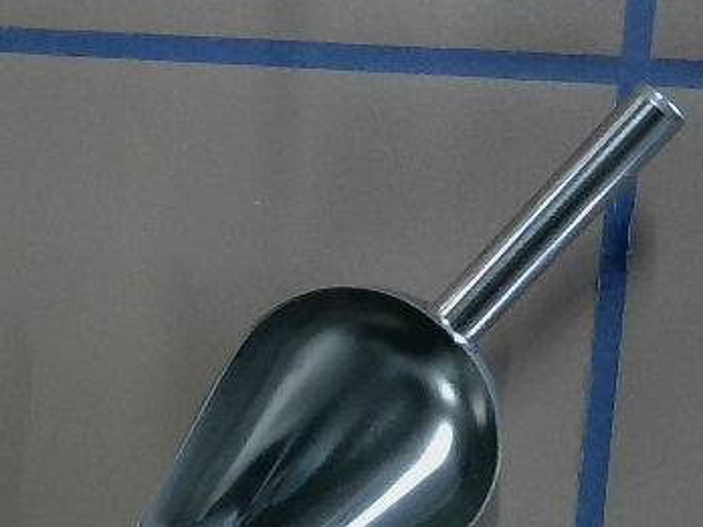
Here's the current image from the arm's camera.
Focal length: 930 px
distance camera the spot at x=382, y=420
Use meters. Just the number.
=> 0.32
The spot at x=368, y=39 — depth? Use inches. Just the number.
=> 14
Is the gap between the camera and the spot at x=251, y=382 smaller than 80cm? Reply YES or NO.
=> YES.
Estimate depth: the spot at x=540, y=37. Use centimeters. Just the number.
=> 34
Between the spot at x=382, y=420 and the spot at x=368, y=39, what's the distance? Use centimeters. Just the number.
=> 14
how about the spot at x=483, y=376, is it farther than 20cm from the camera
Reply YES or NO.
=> YES.
